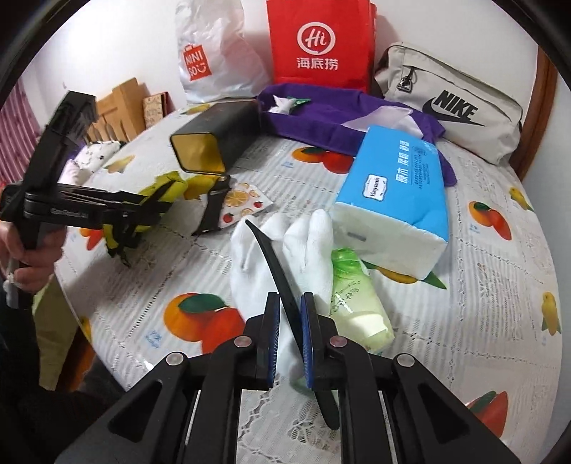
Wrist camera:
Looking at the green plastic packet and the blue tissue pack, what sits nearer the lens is the green plastic packet.
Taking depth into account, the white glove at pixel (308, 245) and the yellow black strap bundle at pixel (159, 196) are 15.2 cm apart.
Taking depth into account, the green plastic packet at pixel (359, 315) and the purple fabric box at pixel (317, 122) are 25.4 cm apart.
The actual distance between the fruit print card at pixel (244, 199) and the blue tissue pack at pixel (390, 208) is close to 15.0 cm.
